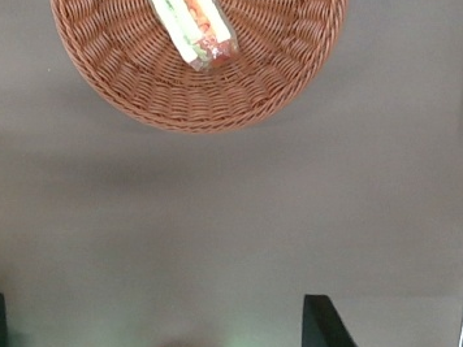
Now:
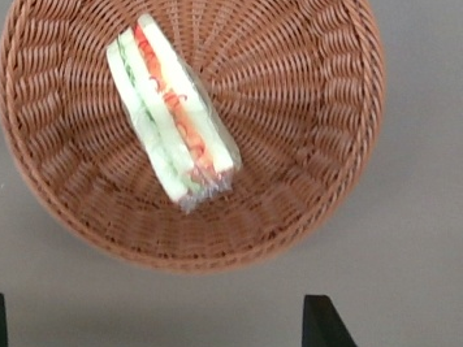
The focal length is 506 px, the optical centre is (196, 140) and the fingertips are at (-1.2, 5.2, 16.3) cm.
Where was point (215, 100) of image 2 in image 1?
out of view
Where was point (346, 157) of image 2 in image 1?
[318, 42]
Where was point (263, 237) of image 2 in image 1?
[254, 105]
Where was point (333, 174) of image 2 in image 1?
[308, 56]
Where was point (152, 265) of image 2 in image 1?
[169, 127]
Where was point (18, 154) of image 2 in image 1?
[66, 37]
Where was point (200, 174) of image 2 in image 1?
[207, 44]
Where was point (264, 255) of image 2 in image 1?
[254, 119]
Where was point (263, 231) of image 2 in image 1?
[254, 102]
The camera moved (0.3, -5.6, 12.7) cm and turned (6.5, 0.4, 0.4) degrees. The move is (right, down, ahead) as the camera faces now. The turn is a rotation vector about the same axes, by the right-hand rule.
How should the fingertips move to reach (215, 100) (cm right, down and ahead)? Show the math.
Match in image 1: out of view, so can't triangulate
Estimated depth: about 41.7 cm
Right of the camera = (x - centre x) * depth / focal length = (215 - 196) * 41.7 / 506 = 1.6 cm
Down from the camera = (y - centre y) * depth / focal length = (100 - 140) * 41.7 / 506 = -3.3 cm
From the fingertips = (right, down, depth) - fingertips = (1.6, -3.3, 41.7) - (-1.2, 5.2, 16.3) = (2.8, -8.5, 25.4) cm
Between the fingers? no
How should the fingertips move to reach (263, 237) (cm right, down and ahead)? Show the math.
Match in image 1: (254, 105)
Lens distortion: small
With the camera's turn undone = (254, 105) rotated by (-6.5, -0.4, -0.4) degrees = (250, 162)
Parallax in y = 162 - 237 = -75 px
Pixels from centre = 162 - 140 = 22 px
Depth = (focal length * move down - pixels from centre * move ahead) / parallax = (506 * (-5.6) - 22 * 12.7) / (-75) = (-2833.6 - 279.4) / (-75) = -3113 / (-75) = 41.5 cm
Right of the camera = (x - centre x) * depth / focal length = (263 - 196) * 41.5 / 506 = 5.5 cm
Down from the camera = (y - centre y) * depth / focal length = (237 - 140) * 41.5 / 506 = 8.0 cm
From the fingertips = (right, down, depth) - fingertips = (5.5, 8.0, 41.5) - (-1.2, 5.2, 16.3) = (6.7, 2.8, 25.2) cm
Between the fingers? no
